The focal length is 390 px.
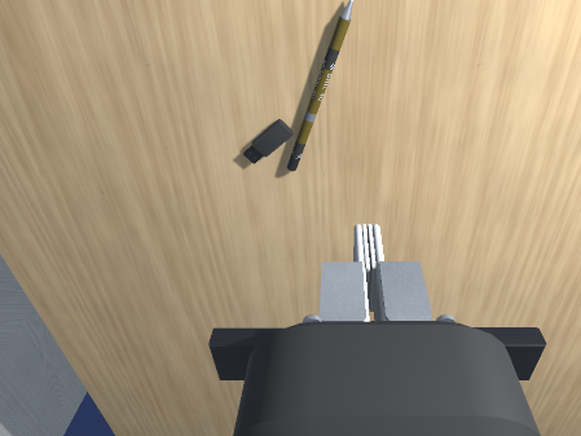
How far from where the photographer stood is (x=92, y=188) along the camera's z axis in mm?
358

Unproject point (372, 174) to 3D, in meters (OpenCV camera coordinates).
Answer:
(0.070, -0.038, 0.320)

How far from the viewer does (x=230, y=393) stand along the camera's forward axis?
545mm

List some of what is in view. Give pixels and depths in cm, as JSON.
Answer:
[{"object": "pen", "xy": [321, 84], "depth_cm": 27.0}, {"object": "USB stick", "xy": [268, 141], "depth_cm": 30.4}]

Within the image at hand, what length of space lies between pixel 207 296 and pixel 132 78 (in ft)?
0.762

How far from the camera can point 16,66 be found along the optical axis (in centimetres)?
29.7

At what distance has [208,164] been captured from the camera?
0.331 m

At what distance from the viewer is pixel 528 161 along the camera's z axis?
0.974 ft

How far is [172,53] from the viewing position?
27.7 centimetres

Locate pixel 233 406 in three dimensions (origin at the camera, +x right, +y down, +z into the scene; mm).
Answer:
(-72, 251, 565)

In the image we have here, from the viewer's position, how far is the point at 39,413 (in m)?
1.170

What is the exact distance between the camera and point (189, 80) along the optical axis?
0.288 meters

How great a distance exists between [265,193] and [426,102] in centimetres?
15.3
